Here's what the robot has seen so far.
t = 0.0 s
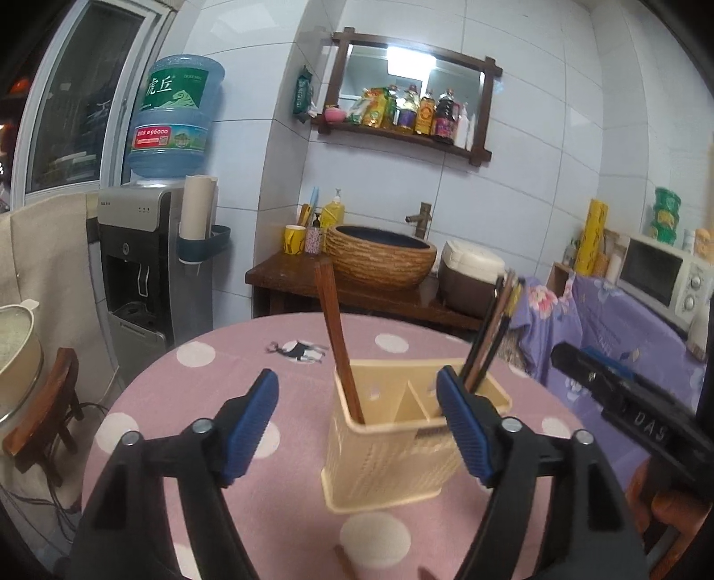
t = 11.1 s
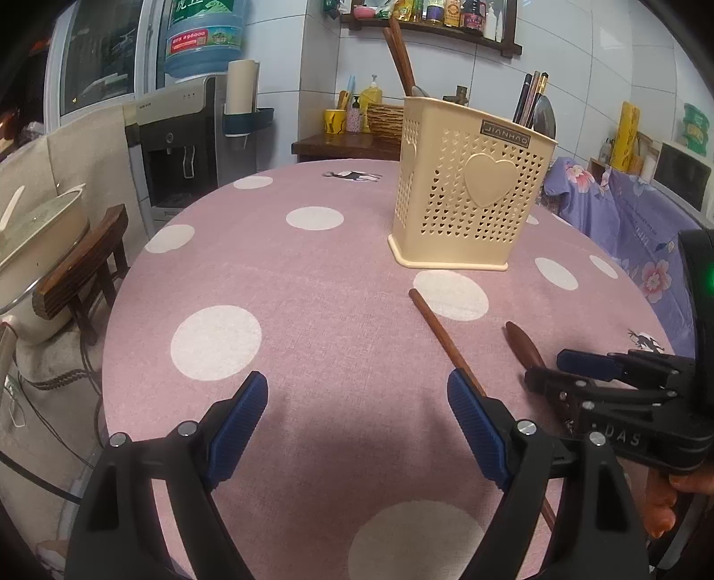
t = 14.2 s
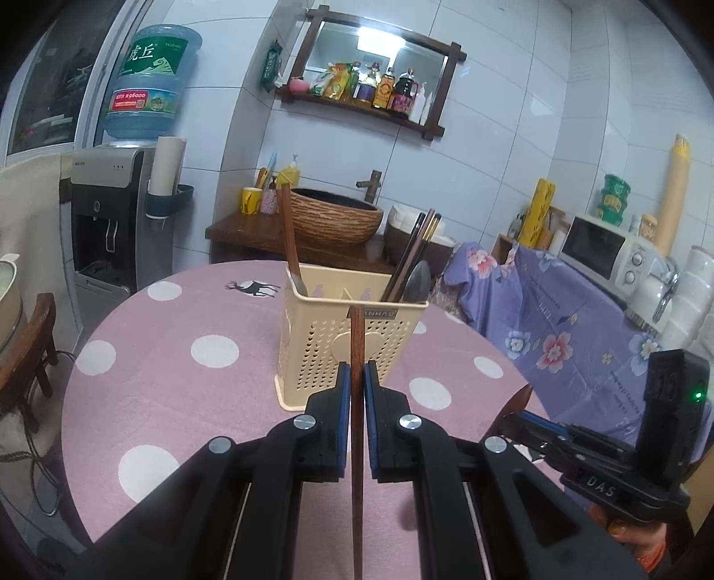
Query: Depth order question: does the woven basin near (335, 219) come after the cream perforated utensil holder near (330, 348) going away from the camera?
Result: Yes.
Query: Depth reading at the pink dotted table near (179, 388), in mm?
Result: 262
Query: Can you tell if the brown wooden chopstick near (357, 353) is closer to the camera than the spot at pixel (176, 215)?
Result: Yes.
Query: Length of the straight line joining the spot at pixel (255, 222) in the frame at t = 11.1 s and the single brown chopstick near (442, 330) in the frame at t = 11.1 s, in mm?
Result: 245
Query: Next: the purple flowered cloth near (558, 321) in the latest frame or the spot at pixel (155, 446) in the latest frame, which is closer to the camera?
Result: spot at pixel (155, 446) in the latest frame
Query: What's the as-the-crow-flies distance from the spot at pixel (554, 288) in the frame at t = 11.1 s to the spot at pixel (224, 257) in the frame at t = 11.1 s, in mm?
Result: 364
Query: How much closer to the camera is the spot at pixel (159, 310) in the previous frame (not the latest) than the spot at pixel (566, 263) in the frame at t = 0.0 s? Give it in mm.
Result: 891
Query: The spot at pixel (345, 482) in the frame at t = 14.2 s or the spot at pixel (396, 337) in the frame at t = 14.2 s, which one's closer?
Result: spot at pixel (345, 482) in the frame at t = 14.2 s
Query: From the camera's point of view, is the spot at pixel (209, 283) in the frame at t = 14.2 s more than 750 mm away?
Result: No.
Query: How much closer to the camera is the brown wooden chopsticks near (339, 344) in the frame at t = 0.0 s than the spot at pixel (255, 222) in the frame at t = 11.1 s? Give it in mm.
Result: 109
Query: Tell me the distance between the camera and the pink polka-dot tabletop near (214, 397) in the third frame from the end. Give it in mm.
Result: 326
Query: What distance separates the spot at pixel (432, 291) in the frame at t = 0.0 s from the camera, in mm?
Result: 912
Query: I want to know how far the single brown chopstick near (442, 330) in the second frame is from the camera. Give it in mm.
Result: 192
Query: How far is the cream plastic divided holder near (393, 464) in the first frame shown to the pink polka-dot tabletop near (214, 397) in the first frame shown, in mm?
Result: 268
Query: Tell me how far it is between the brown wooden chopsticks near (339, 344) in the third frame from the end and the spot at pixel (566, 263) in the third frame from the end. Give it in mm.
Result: 1398
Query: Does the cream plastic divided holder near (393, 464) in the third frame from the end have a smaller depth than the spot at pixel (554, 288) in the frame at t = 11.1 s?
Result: Yes.
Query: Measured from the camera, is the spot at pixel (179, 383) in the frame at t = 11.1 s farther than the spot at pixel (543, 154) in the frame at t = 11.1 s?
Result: No.
